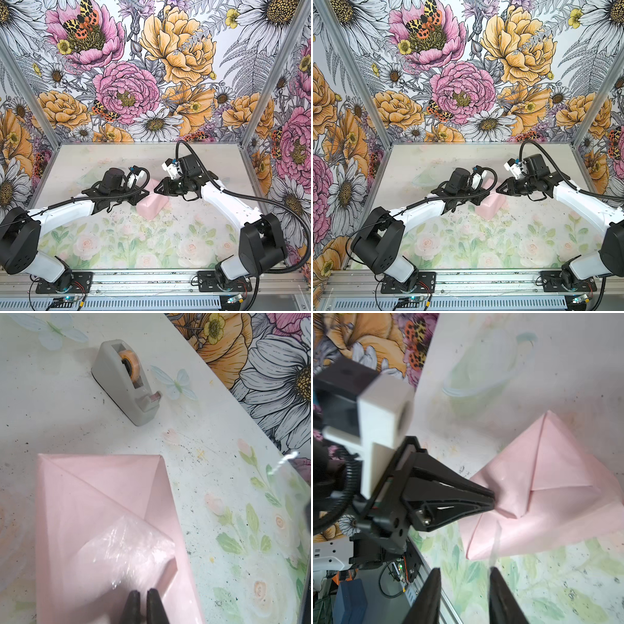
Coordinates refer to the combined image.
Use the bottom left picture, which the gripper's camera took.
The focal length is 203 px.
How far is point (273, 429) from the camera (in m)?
0.573
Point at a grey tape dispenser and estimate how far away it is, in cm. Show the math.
Position in the image: (128, 381)
Edges: (108, 395), (142, 369)
Apparent size = sqrt((142 - 108)^2 + (395 - 369)^2) = 43 px
Actual size: about 6.3 cm
Distance from the camera = focal length * actual size / apparent size = 203 * 6.3 / 43 = 29.7 cm
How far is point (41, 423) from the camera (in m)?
0.258
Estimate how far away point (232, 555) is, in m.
0.313
